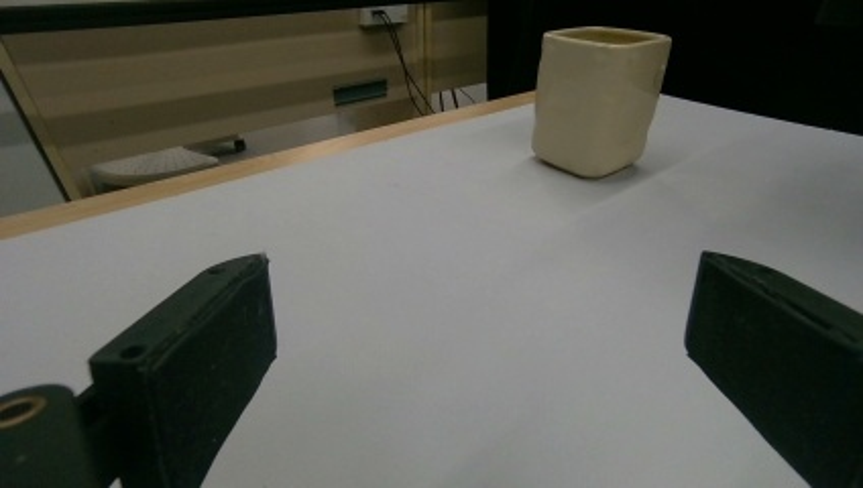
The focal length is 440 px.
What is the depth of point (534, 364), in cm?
20.7
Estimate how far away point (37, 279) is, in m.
0.264
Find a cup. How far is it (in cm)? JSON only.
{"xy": [603, 64], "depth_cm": 32.1}
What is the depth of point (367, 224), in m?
0.317
